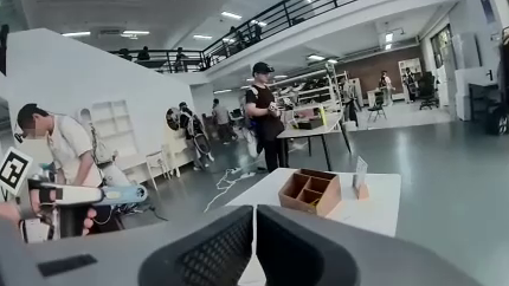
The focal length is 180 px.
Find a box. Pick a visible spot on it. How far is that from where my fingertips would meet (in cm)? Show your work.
Where the fingertips would meet: pixel (248, 205), depth ~ 10.7 cm
Box: pixel (311, 192), depth ~ 61.5 cm
Forward = object depth - fingertip depth = 61.5 - 10.7 = 50.8 cm
Right of the fingertips ~ 19.9 cm
Down from the fingertips ~ 20.8 cm
Total distance = sqrt(forward**2 + right**2 + down**2) = sqrt(50.8**2 + 19.9**2 + 20.8**2) = 58.4 cm
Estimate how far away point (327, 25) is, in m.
3.560
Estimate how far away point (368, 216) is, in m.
0.504
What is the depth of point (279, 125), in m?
2.299
